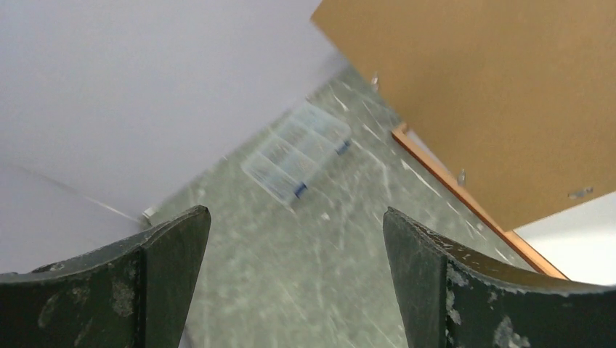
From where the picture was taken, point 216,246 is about 62.7 cm away.
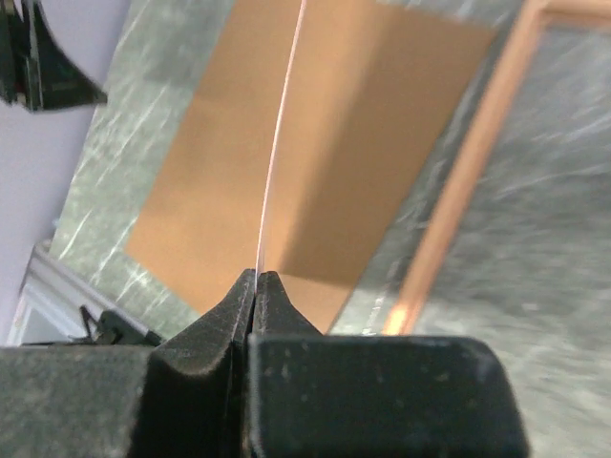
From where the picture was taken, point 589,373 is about 34.2 cm away.
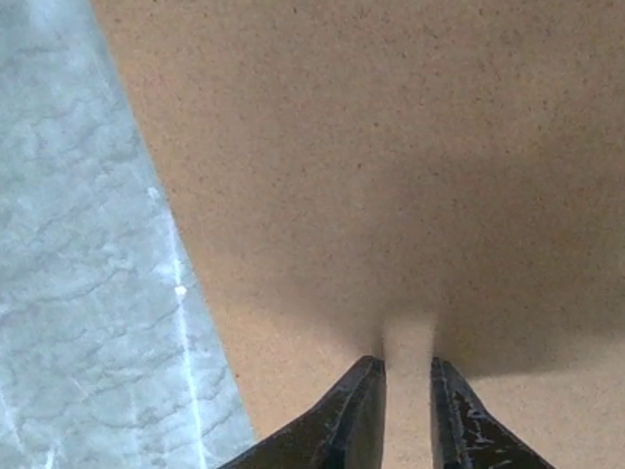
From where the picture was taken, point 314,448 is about 9.0 cm away.
